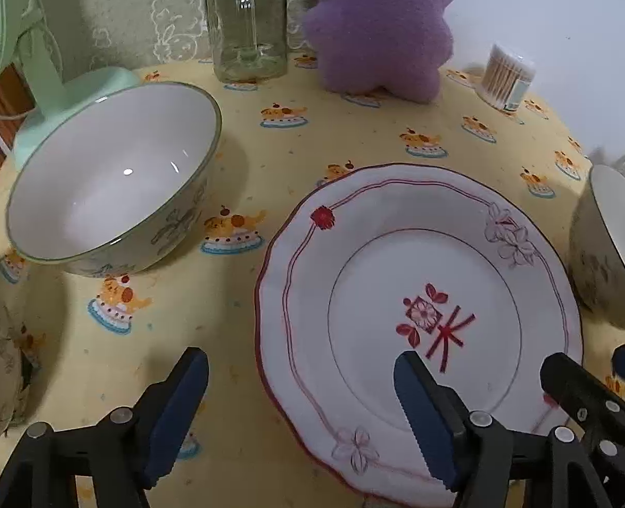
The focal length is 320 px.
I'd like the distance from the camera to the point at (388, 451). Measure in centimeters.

~10.7cm

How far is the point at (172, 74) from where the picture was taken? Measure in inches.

~11.1in

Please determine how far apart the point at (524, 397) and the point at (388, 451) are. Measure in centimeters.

~7.9cm

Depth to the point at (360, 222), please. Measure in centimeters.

~16.6cm

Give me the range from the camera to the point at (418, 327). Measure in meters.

~0.152m

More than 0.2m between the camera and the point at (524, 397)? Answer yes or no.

No

